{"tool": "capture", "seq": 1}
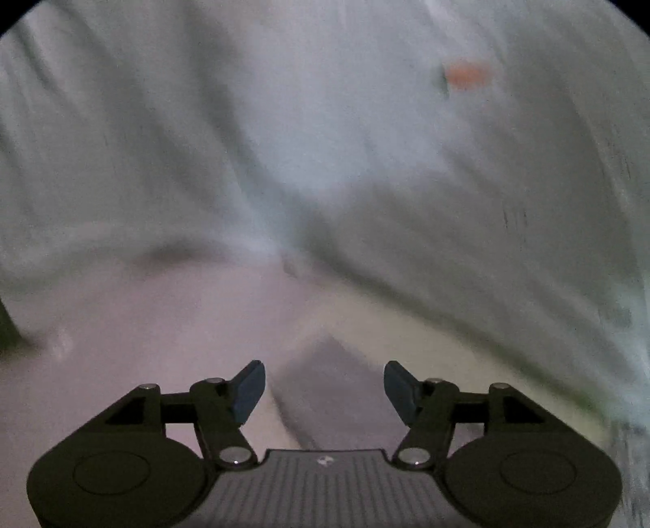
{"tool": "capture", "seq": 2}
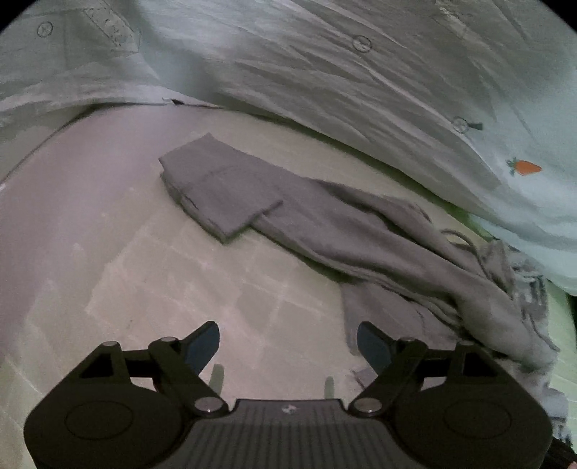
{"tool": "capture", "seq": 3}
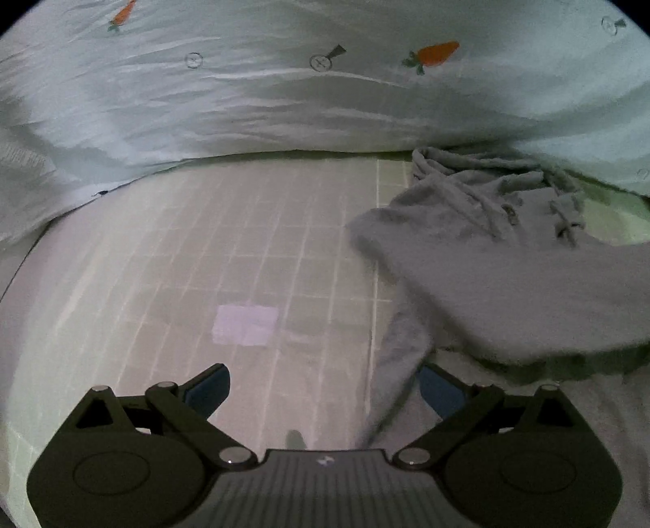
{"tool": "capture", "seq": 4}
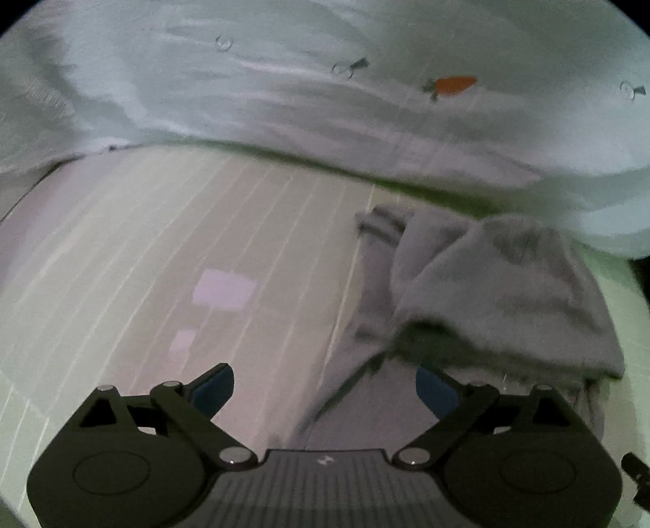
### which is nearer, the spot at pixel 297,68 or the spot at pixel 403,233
The spot at pixel 403,233.

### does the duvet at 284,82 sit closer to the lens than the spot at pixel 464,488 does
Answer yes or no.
No.

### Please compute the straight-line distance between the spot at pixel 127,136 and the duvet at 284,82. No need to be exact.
Roughly 315 mm.

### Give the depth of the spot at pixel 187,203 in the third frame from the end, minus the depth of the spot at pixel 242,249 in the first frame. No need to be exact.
-190 mm.

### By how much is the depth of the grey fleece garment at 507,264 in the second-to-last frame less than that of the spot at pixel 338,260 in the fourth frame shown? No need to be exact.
56 mm.

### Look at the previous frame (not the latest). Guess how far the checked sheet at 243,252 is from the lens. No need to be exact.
Roughly 308 mm.

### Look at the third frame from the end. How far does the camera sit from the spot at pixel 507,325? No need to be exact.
Roughly 237 mm.

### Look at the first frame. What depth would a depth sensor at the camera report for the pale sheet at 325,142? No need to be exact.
Roughly 364 mm.

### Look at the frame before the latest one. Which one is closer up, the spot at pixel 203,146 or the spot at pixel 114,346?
The spot at pixel 114,346.

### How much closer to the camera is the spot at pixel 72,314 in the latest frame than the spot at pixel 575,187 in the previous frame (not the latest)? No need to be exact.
106 mm.

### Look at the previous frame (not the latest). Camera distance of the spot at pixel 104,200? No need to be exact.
Roughly 416 mm.

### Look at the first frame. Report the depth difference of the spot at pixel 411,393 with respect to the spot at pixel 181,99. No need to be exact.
Roughly -205 mm.

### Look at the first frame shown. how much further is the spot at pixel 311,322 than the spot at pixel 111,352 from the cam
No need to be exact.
Roughly 131 mm.

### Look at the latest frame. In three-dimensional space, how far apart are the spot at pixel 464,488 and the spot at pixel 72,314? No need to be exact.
Roughly 340 mm.

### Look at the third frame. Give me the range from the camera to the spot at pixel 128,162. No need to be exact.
Roughly 411 mm.

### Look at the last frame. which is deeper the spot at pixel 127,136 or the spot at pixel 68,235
The spot at pixel 127,136.

